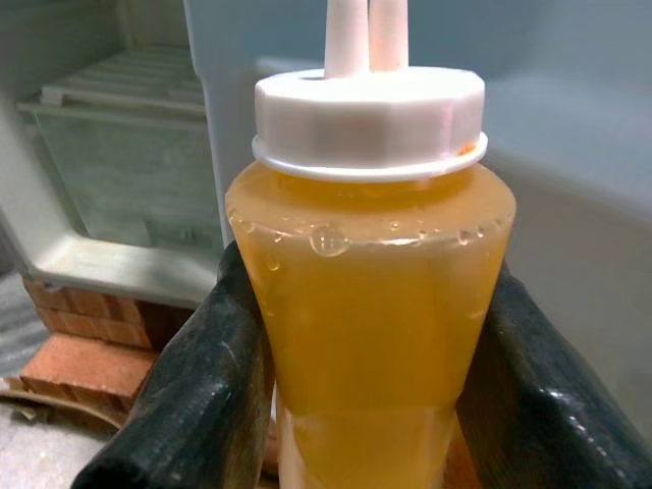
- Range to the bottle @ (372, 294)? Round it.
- About 0.06m.
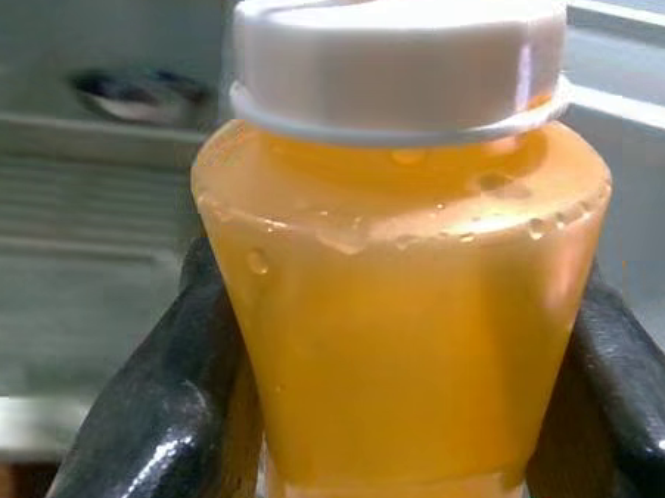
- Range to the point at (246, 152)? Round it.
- About 0.07m.
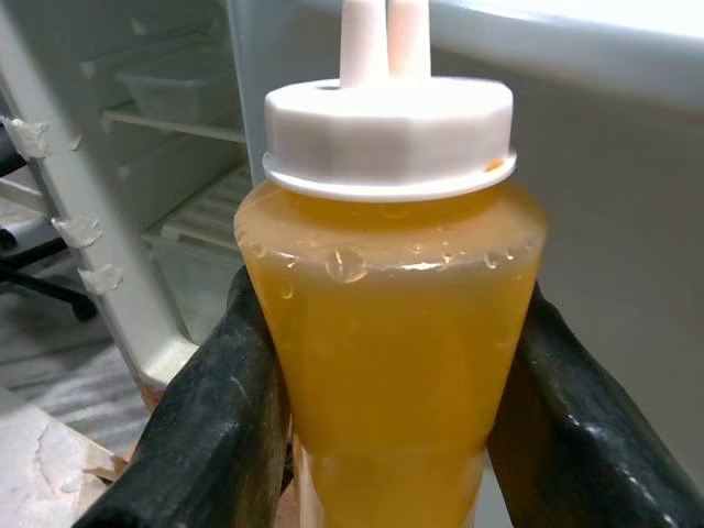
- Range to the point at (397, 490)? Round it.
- About 0.07m.
